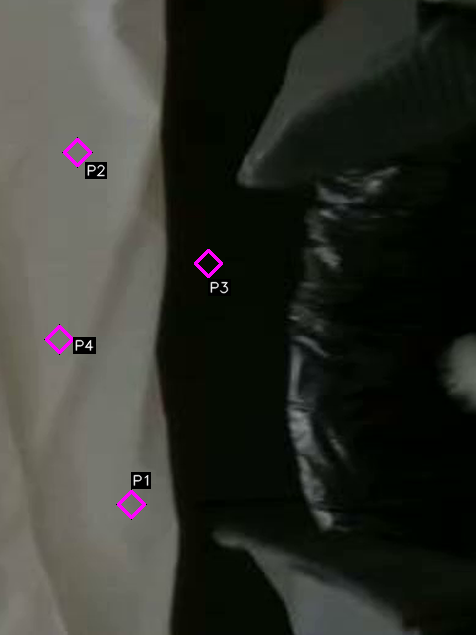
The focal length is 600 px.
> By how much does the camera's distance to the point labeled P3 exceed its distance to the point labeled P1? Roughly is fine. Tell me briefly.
by 3 in
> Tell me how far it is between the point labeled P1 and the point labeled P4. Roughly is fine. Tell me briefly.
I get 5 in.
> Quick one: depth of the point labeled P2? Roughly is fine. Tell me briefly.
17 in or so.
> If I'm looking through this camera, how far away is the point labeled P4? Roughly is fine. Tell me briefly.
Estimated at 16 in.
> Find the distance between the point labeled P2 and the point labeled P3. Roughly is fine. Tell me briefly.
Around 4 in, point to point.
